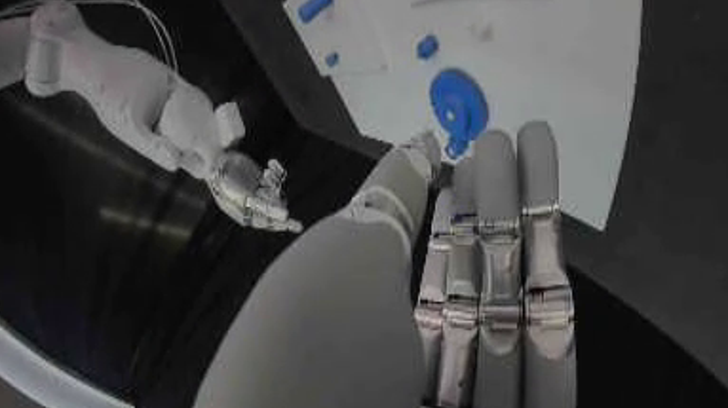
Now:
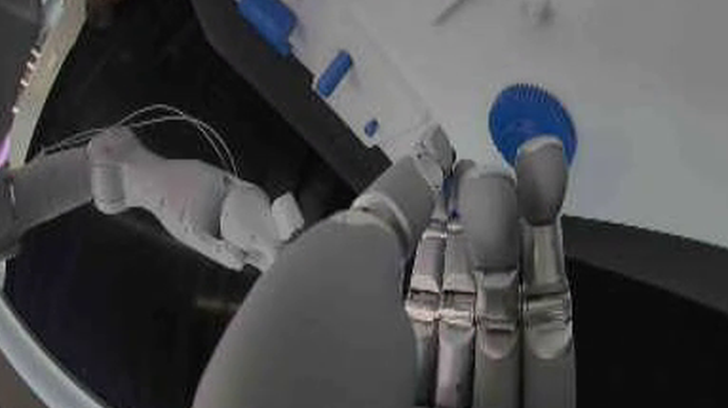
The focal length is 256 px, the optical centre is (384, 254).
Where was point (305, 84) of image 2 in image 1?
[275, 1]
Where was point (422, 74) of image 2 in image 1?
[388, 35]
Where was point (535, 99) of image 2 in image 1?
[466, 83]
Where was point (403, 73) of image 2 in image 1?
[373, 27]
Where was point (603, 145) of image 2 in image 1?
[508, 130]
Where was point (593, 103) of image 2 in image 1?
[507, 100]
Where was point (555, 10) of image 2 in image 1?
[495, 34]
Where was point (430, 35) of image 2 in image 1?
[404, 10]
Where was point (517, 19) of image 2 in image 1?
[469, 29]
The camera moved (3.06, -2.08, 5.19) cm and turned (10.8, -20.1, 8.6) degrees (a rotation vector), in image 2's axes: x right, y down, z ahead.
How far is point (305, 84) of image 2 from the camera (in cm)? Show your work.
In image 1: (275, 1)
Lens distortion: too large to triangulate
Estimated depth: about 36.1 cm
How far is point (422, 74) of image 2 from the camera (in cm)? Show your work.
In image 1: (388, 35)
Lens distortion: too large to triangulate
Estimated depth: about 17.9 cm
